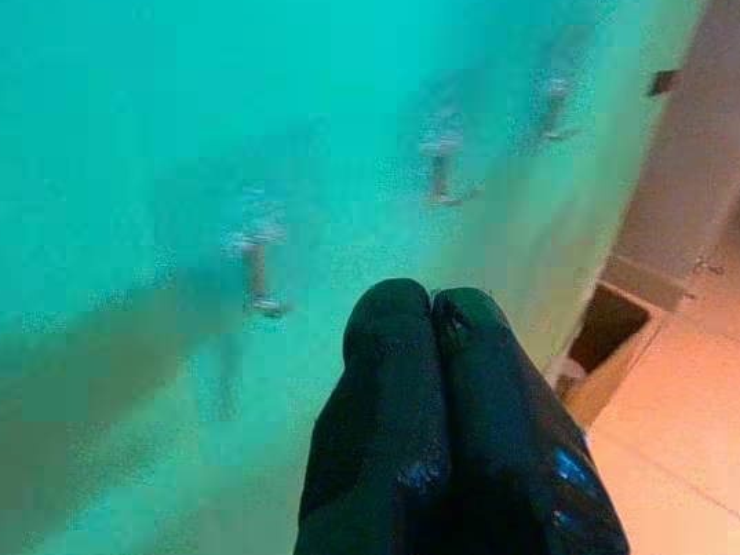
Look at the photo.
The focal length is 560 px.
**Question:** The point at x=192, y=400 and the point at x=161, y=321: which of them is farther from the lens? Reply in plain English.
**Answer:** The point at x=192, y=400 is the farther one.

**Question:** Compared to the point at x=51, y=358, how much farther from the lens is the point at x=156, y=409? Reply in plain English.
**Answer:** By about 3.3 centimeters.

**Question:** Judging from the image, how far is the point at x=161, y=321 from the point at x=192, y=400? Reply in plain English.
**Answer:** It comes to 3.2 centimeters.

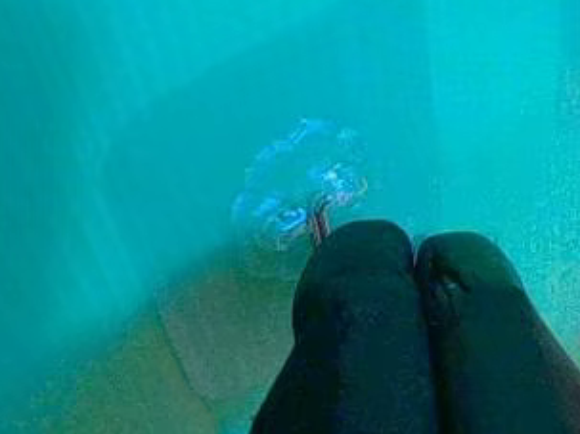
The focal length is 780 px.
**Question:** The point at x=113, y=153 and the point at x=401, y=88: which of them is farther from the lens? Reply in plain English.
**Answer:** The point at x=401, y=88 is the farther one.

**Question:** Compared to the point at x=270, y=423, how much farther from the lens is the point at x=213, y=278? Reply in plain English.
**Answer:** By about 3.7 centimeters.

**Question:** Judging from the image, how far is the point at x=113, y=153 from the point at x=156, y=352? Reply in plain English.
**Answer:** It comes to 3.1 centimeters.

